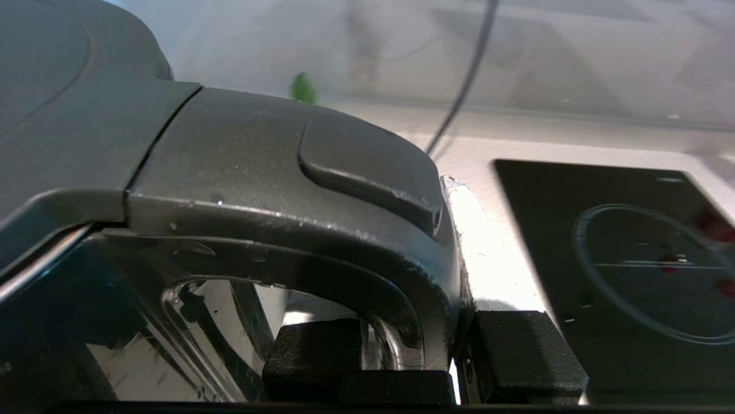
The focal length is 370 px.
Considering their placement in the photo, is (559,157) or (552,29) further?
(559,157)

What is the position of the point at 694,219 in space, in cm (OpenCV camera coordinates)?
(43.9, 1.3, 49.4)

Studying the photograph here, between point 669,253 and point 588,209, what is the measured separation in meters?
0.102

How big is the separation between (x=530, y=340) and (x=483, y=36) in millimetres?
484

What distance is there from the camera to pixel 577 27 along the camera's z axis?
475mm

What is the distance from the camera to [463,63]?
49.6 centimetres

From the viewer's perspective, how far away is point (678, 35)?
49.0 cm

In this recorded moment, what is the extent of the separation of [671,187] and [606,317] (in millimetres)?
291

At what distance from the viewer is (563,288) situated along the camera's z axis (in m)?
0.397

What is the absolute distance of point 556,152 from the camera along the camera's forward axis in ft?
1.848

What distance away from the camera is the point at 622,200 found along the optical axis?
0.507 meters

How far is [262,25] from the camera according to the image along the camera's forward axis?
1.477 ft

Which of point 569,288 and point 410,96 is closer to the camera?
point 569,288

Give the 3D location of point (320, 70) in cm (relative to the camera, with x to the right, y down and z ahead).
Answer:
(-6.1, -18.2, 48.5)

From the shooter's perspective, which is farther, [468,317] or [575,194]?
[575,194]

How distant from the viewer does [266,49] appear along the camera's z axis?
468 mm

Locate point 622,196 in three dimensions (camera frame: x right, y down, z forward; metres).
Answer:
(0.354, -0.019, 0.512)

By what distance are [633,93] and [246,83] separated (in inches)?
21.94

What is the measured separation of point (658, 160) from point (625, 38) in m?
0.216

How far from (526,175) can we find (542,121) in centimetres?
10.5

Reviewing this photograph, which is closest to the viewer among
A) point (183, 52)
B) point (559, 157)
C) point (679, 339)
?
point (679, 339)

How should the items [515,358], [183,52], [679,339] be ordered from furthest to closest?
[183,52] → [679,339] → [515,358]

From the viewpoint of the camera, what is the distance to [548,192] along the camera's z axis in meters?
0.502
